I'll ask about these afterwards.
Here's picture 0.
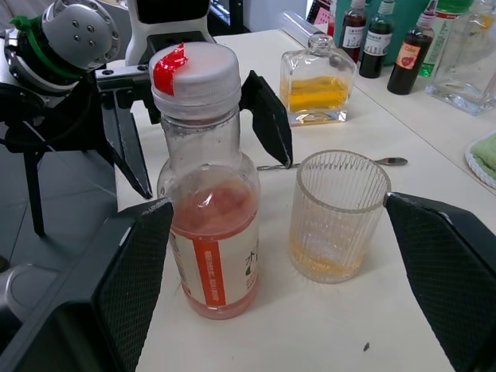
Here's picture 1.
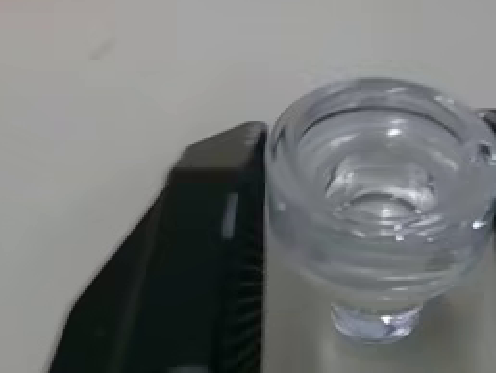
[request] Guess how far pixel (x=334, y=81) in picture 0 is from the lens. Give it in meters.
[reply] 0.411 m.
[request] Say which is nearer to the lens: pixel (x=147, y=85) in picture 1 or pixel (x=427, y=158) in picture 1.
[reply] Pixel (x=427, y=158) in picture 1.
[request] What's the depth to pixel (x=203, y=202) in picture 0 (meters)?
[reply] 0.165 m.
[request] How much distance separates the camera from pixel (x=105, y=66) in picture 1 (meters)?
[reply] 0.146 m.
